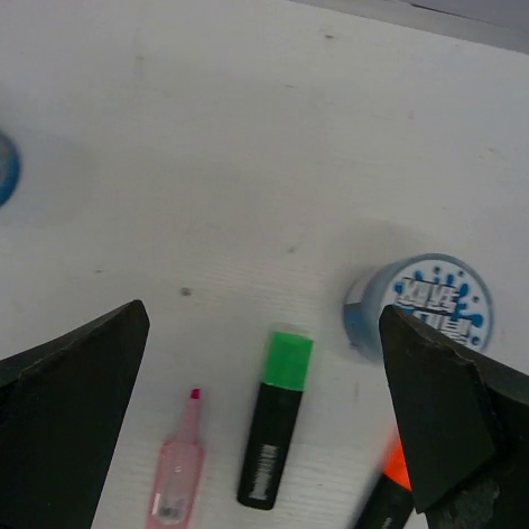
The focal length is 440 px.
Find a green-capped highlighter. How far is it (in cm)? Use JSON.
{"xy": [288, 352], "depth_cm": 26.8}
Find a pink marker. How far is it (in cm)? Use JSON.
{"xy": [182, 453], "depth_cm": 25.8}
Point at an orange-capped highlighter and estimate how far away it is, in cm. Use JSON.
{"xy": [388, 509], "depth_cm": 26.3}
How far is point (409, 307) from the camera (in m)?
0.223
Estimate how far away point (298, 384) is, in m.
0.267
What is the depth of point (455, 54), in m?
0.323
